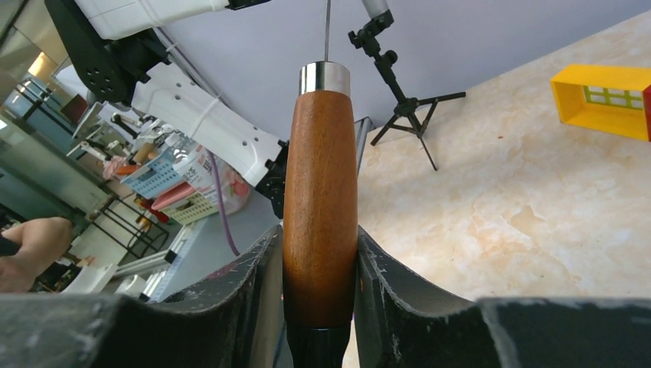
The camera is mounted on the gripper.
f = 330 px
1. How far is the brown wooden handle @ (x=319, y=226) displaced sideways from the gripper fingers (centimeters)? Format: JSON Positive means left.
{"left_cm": -0.2}
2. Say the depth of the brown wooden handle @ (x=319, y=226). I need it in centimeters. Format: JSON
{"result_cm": 11.0}
